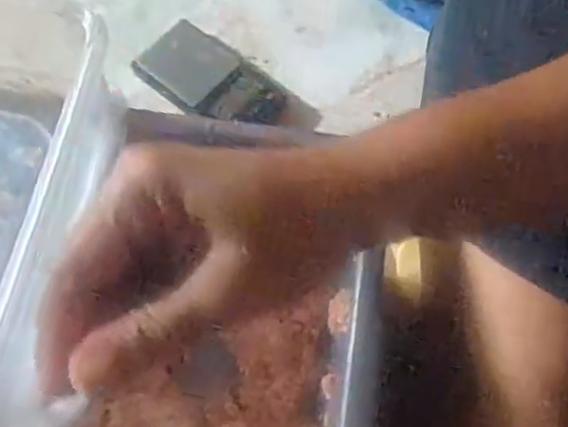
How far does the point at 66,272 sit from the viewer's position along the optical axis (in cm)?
21.7

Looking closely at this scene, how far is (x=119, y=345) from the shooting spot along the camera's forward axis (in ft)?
0.71

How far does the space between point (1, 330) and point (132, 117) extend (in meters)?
0.13

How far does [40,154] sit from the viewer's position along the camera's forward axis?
1.227 feet

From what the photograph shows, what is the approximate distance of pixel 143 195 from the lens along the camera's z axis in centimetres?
22.1

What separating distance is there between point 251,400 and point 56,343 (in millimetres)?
210

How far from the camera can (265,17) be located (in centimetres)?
57.8

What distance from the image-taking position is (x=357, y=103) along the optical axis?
0.54m

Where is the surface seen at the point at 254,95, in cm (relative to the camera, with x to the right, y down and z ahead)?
(-2.1, -8.5, 52.2)

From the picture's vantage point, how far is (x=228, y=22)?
22.53 inches

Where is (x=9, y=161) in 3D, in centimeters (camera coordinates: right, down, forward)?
(-14.1, -2.6, 37.1)

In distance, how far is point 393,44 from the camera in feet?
1.84

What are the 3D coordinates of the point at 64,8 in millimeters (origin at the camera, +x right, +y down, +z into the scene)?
(-102, -95, 340)

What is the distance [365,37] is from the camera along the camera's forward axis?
56.8 cm
